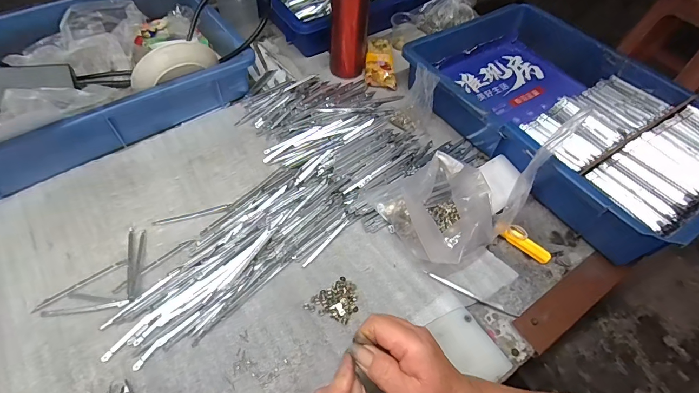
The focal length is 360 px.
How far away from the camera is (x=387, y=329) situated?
28.0 centimetres

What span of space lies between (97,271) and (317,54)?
0.470 meters

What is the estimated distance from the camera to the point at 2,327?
1.177ft

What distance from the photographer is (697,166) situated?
0.425m

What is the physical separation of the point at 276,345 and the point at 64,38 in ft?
1.635

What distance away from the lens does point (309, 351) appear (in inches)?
14.06

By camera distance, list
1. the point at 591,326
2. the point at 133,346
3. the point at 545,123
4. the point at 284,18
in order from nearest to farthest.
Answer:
the point at 133,346 → the point at 545,123 → the point at 284,18 → the point at 591,326

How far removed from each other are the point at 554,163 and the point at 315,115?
1.067ft

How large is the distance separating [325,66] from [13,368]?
560mm

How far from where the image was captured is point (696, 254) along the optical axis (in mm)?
1105

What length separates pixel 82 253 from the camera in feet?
1.340

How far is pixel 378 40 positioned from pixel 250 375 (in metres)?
0.549

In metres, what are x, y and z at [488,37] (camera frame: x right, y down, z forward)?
(0.249, -0.285, 0.644)

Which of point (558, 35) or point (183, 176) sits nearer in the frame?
point (183, 176)

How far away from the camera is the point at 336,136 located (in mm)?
503

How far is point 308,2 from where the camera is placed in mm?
614

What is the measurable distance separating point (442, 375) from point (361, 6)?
0.486 metres

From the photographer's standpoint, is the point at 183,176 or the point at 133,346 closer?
the point at 133,346

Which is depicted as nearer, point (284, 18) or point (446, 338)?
point (446, 338)

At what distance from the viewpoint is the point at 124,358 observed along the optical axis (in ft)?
1.143

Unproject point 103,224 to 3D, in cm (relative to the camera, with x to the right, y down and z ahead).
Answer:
(-29.4, 3.4, 42.8)

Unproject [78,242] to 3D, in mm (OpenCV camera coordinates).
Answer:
(-315, 54, 417)

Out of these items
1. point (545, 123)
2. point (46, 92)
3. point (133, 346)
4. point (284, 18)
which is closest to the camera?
point (133, 346)
